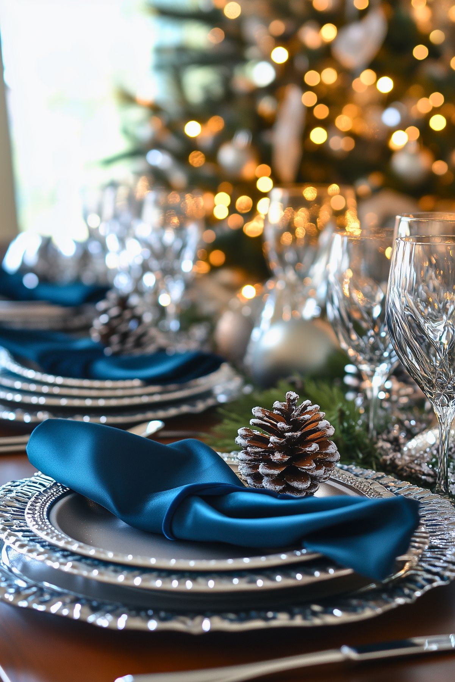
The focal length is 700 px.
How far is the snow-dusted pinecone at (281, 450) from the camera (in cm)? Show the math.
Endpoints: (289, 391), (290, 495)
Actual size ~ 6.7 cm
Size in the image = sqrt((290 - 289)**2 + (495 - 391)**2) = 104 px
Distance from the camera = focal length * actual size / size in the image = 700 * 6.7 / 104 = 45.1 cm
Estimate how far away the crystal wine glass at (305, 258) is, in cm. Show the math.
Endpoints: (309, 184), (309, 317)
Actual size ~ 16.5 cm
Size in the image = 317 - 184 = 133 px
Distance from the camera = focal length * actual size / size in the image = 700 * 16.5 / 133 = 86.8 cm
